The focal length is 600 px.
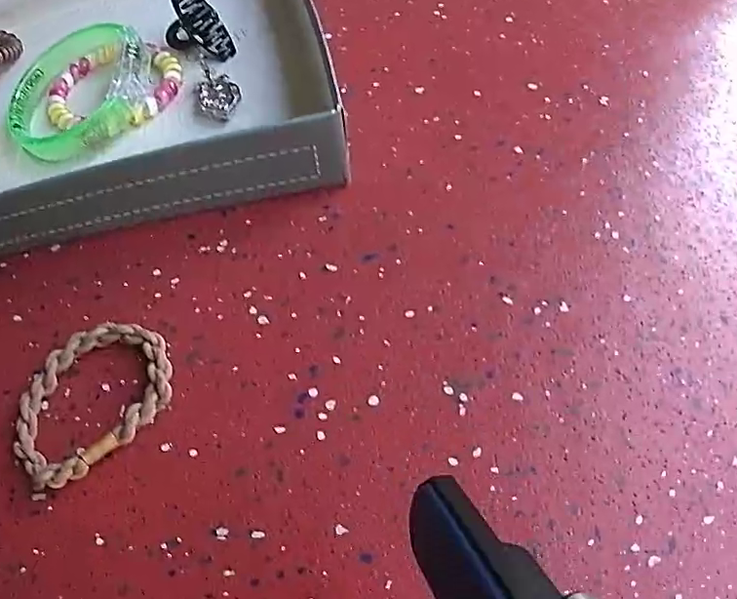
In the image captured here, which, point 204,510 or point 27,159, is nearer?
point 204,510

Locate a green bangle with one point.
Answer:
(75, 92)

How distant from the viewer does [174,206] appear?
0.210 metres

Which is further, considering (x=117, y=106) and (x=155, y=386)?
(x=117, y=106)

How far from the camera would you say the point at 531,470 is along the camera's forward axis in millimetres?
167

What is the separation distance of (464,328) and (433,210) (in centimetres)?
4.8

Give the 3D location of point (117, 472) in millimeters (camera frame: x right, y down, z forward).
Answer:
(-75, 54, 167)

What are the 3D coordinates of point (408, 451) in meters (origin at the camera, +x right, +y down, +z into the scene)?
(0.013, 0.043, 0.170)

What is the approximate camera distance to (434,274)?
0.201 m

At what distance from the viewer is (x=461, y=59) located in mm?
261

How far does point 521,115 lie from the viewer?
240 mm

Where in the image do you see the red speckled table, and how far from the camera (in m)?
[548,243], 0.207 m

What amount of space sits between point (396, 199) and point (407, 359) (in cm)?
6.3

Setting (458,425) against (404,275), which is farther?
(404,275)

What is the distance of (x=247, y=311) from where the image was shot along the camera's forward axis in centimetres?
19.6

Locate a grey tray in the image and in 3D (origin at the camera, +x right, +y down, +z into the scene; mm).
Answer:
(51, 233), at (-120, -27, 207)

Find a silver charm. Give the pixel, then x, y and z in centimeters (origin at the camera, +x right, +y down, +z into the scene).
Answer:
(218, 99), at (-6.0, -8.6, 23.9)

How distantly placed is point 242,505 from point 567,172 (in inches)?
6.64

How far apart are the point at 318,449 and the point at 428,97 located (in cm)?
15.5

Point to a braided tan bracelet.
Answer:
[95,404]

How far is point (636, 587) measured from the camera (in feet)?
0.482

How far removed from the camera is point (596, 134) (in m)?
0.234
